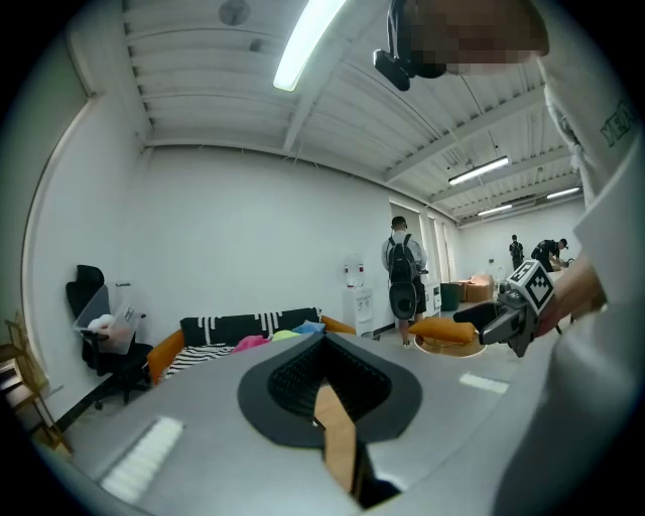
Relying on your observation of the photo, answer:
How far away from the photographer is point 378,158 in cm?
216.4

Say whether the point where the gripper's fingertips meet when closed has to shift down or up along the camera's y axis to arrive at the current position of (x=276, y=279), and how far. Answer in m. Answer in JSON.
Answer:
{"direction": "down", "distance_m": 0.184}

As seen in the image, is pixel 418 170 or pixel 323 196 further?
pixel 418 170

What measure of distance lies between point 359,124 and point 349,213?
4.087 ft

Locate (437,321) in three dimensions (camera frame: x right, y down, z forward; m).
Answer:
(0.965, 0.534, 1.053)

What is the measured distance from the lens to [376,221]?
8.339 feet

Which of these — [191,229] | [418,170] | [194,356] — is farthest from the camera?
[418,170]

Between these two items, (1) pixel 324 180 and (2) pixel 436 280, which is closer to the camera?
(1) pixel 324 180

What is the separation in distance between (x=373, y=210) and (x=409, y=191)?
121.1 cm

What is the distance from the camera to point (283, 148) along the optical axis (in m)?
1.673

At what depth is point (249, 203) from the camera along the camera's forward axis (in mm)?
1632

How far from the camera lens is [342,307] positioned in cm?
200.2

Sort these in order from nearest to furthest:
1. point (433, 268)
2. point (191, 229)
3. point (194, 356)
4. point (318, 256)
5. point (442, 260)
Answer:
point (194, 356)
point (191, 229)
point (318, 256)
point (433, 268)
point (442, 260)

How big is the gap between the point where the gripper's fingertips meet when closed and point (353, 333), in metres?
1.349

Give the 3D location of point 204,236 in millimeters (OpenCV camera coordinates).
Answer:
(-1268, -239, 1370)

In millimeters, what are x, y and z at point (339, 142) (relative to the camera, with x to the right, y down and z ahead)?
(223, -1649, 1844)

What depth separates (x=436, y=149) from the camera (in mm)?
1627

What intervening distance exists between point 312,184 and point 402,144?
4.915 feet

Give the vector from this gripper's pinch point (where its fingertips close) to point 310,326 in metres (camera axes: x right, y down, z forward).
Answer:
(-0.135, 0.632, 1.361)

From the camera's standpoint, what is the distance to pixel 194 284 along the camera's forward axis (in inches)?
49.95

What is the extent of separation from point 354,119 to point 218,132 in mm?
1685

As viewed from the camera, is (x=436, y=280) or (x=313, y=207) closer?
(x=313, y=207)

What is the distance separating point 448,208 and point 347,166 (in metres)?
4.024

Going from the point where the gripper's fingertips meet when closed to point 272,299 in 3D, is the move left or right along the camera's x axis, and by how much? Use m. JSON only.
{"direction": "left", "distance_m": 0.575}

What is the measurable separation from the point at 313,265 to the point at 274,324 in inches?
32.73

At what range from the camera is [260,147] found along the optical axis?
1593mm

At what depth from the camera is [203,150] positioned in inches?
54.92
